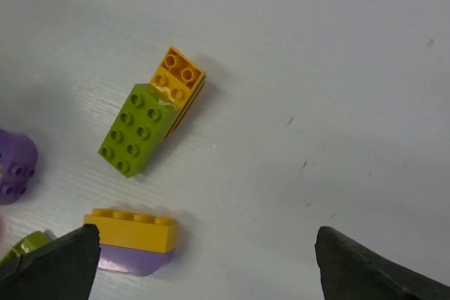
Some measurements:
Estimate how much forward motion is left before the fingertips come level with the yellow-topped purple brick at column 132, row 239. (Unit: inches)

Looking down the gripper's axis, the fingertips are behind the yellow-topped purple brick at column 132, row 239 by 2.4 inches.

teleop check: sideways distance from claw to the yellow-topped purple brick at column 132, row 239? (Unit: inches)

The horizontal offset in the image from the tool tip to the yellow-topped purple brick at column 132, row 239 is 2.2 inches left.

